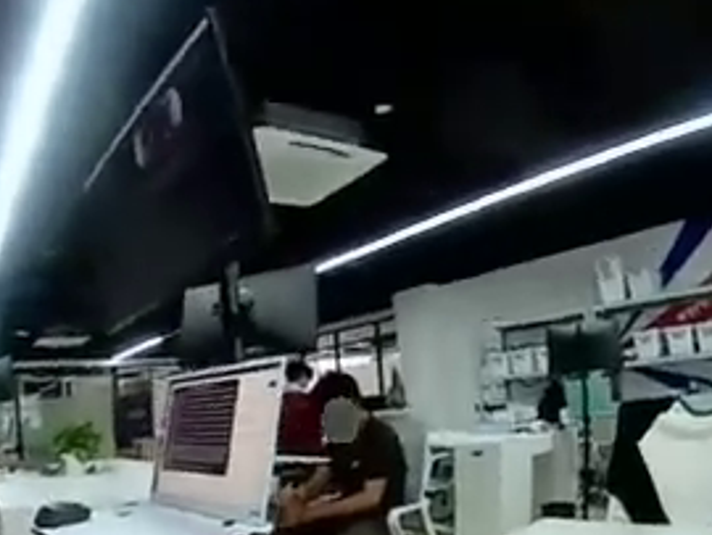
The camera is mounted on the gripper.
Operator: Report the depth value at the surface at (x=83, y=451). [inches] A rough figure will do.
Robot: around 105 in
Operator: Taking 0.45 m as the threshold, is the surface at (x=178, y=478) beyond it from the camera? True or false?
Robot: true
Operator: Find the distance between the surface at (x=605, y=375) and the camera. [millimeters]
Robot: around 3728 mm
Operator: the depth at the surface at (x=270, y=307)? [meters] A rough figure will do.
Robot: around 2.08 m
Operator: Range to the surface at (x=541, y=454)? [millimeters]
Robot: around 3578 mm
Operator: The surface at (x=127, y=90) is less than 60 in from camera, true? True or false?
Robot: false
